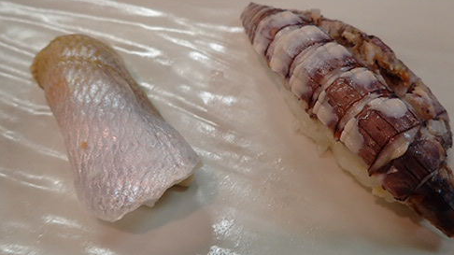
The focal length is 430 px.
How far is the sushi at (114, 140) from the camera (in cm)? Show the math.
Edge pixels: (39, 50), (158, 199)
Actual size: about 5.7 cm
Size in pixels = sqrt((158 - 39)^2 + (199 - 50)^2) = 191 px
Depth = focal length * actual size / size in pixels = 430 * 5.7 / 191 = 12.8 cm
